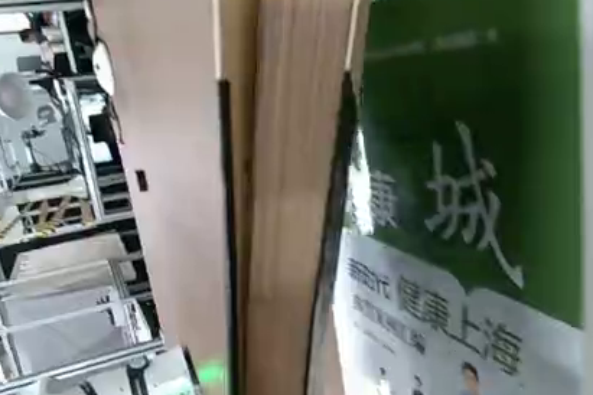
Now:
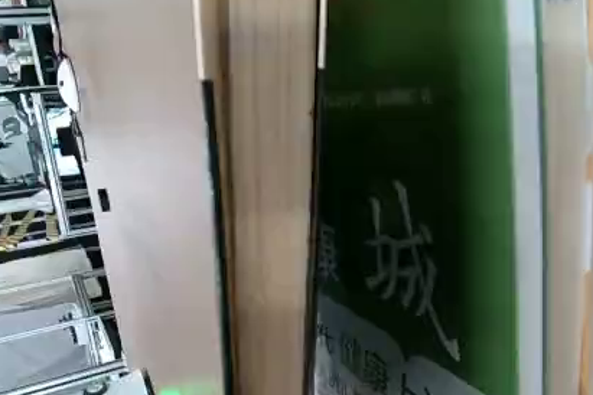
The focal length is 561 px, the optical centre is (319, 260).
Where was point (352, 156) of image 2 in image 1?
[414, 103]
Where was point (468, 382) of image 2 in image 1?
[531, 306]
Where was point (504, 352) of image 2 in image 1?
[568, 272]
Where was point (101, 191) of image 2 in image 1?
[139, 172]
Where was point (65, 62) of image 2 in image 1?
[101, 46]
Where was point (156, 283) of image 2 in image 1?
[197, 258]
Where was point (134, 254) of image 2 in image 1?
[174, 232]
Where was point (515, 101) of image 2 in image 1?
[583, 30]
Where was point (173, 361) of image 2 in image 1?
[215, 334]
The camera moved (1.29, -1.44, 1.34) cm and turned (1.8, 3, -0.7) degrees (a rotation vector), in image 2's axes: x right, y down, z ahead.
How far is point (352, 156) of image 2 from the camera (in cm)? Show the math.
In image 1: (414, 103)
Lens distortion: small
Corrected for the turn = (414, 103) rotated by (-1.8, -3, 0.7) degrees = (385, 124)
Disparity in x = 385 - 352 = 33 px
Pixels from centre = 385 - 319 = 66 px
Depth = (focal length · move right - pixels from centre · move ahead) / disparity = (561 · 1.29 - 66 · 1.34) / 33 = (723.69 - 88.44) / 33 = 635.25 / 33 = 19.2 cm
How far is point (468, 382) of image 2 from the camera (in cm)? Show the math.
In image 1: (531, 306)
Lens distortion: small
Corrected for the turn = (531, 306) rotated by (-1.8, -3, 0.7) degrees = (498, 325)
Disparity in y = 325 - 382 = -57 px
Pixels from centre = 325 - 260 = 65 px
Depth = (focal length · move down - pixels from centre · move ahead) / disparity = (561 · (-1.44) - 65 · 1.34) / (-57) = (-807.84 - 87.1) / (-57) = -894.94 / (-57) = 15.7 cm
